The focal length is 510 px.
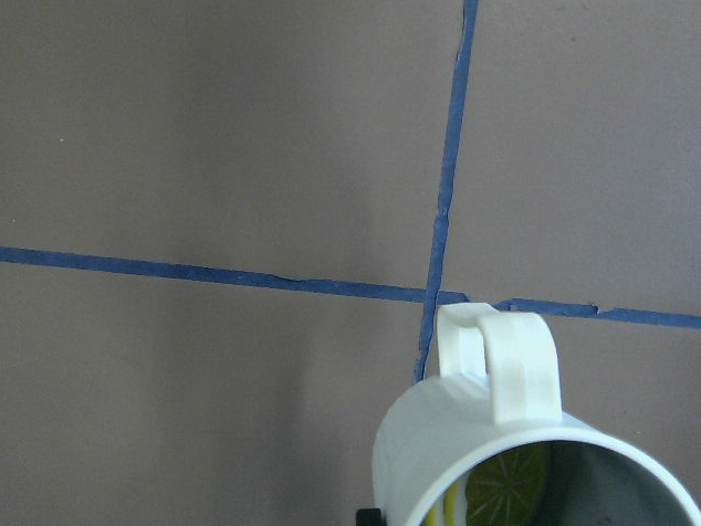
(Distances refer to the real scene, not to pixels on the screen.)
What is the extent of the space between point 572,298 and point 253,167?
0.24 m

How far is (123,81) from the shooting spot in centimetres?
32.8

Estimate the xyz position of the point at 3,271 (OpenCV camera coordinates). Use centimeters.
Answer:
(-22.9, 0.5, 33.9)

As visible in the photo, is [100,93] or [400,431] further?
[100,93]

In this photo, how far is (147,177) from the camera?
0.34 m

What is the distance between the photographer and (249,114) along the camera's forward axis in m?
0.34

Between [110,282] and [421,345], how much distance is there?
21.9 centimetres

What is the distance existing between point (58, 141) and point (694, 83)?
0.43 meters

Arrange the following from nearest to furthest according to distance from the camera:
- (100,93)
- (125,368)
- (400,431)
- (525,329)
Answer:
1. (525,329)
2. (400,431)
3. (100,93)
4. (125,368)

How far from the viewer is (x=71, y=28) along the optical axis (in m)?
0.32

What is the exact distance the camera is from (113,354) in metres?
0.35

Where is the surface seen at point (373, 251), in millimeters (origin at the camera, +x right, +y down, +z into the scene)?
(16, -8, 357)

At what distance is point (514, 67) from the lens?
13.63 inches

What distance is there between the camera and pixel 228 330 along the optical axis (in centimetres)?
35.7

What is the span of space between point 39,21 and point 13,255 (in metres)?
0.15

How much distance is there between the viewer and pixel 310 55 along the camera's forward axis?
1.098 ft

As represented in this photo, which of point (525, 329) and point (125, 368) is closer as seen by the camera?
point (525, 329)

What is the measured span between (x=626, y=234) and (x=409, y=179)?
0.16 m

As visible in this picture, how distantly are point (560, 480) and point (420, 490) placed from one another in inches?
3.25

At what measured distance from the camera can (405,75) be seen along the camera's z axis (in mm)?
341

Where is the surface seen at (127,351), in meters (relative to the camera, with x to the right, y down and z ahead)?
(-0.153, 0.061, 0.353)

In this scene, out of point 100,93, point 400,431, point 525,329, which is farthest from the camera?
point 100,93

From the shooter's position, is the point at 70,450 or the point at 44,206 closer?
the point at 44,206
